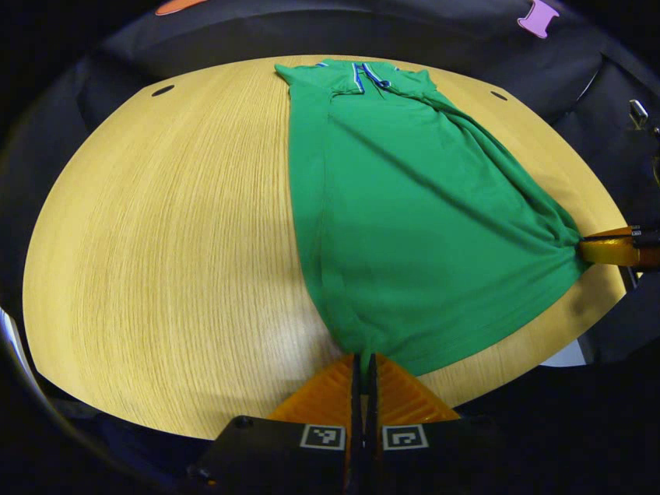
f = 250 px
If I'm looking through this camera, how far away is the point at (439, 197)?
19.1 centimetres

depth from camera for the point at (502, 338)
13.9 centimetres

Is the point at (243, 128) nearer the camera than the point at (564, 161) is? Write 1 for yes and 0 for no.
1

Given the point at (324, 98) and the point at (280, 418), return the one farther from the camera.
the point at (324, 98)

